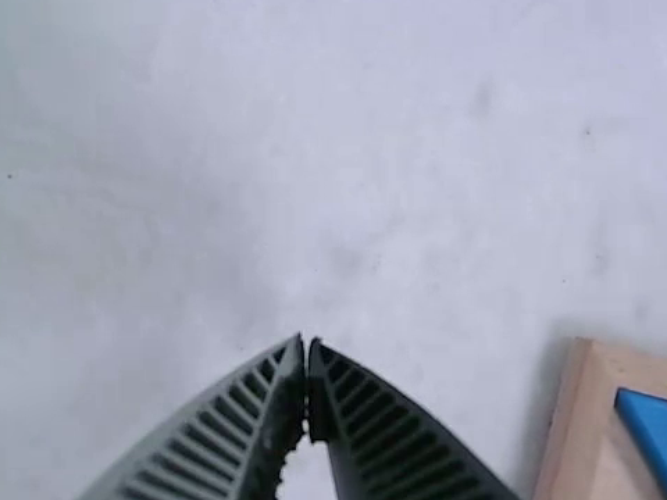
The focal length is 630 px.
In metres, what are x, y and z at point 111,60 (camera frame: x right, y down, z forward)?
(-0.054, -0.046, 0.154)

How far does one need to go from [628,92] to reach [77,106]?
0.138 metres

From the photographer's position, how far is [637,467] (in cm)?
15.5

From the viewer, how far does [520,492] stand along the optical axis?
156 mm

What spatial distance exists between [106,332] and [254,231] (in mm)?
43

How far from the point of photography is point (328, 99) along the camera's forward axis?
15.6 cm

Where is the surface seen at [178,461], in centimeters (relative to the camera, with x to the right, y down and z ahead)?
(-2.3, 3.1, 9.3)

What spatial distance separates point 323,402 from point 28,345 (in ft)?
0.263

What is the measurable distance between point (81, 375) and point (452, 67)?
118mm

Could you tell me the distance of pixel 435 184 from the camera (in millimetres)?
157

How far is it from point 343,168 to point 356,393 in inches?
2.56

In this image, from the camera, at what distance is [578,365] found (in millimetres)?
152

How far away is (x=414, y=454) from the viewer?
0.313ft

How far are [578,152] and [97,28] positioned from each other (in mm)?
123

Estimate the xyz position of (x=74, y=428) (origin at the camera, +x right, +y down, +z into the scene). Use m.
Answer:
(-0.061, 0.042, 0.150)

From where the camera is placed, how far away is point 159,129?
15.4 cm

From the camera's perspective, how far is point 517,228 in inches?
6.22

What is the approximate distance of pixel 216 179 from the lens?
0.154 m
